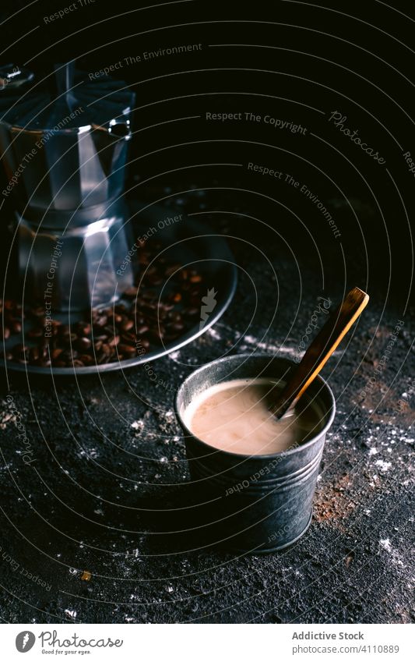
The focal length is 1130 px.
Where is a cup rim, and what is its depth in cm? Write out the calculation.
Position in the image: (266, 454)
Opposite edges: (176, 395), (332, 422)
Size in the image = sqrt((332 - 176)^2 + (422 - 395)^2) = 158 px
Real size ≈ 7.8 cm
Distance from the camera = focal length * real size / size in the image = 1130 * 7.8 / 158 = 55.8 cm
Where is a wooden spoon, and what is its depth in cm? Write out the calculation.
Position in the image: (320, 351)
Opposite edges: (275, 415), (362, 292)
Size in the image = sqrt((362 - 275)^2 + (415 - 292)^2) = 151 px
Real size ≈ 7.8 cm
Distance from the camera = focal length * real size / size in the image = 1130 * 7.8 / 151 = 58.4 cm
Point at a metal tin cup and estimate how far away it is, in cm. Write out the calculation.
Position in the image: (254, 480)
Opposite edges: (242, 354), (262, 550)
Size in the image = sqrt((262 - 242)^2 + (550 - 354)^2) = 197 px
Real size ≈ 10.1 cm
Distance from the camera = focal length * real size / size in the image = 1130 * 10.1 / 197 = 57.9 cm
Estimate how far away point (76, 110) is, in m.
0.712
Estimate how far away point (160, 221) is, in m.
0.865
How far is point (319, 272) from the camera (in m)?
0.845
